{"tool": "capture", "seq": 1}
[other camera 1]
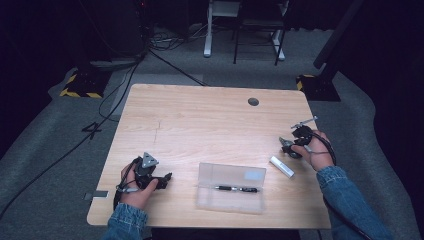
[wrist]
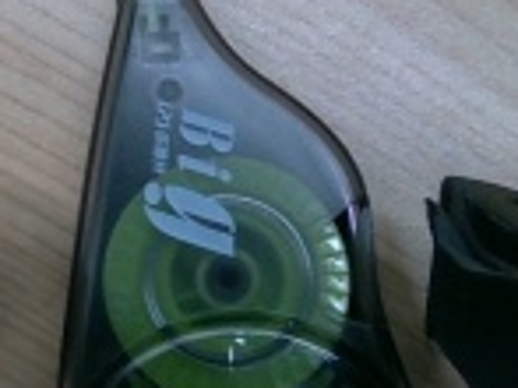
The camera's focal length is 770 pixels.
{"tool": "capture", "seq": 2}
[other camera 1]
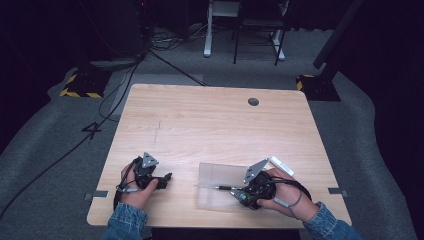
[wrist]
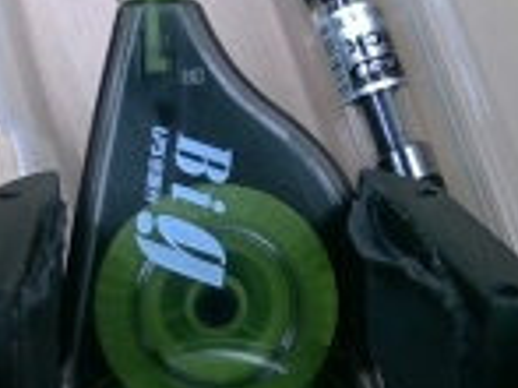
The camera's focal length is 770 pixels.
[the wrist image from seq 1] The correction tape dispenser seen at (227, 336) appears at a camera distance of 0.081m.
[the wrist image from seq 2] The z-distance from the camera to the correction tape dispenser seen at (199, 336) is 0.088m.
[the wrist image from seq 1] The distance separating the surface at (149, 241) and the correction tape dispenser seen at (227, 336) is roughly 0.013m.
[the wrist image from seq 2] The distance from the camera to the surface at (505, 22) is 0.144m.
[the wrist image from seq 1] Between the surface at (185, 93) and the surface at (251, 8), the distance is 0.029m.
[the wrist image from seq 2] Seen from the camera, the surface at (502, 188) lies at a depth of 0.141m.
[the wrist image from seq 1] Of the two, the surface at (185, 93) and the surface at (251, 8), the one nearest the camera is the surface at (185, 93).
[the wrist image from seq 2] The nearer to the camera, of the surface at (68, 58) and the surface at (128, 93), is the surface at (128, 93).
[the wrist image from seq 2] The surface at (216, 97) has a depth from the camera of 0.091m.
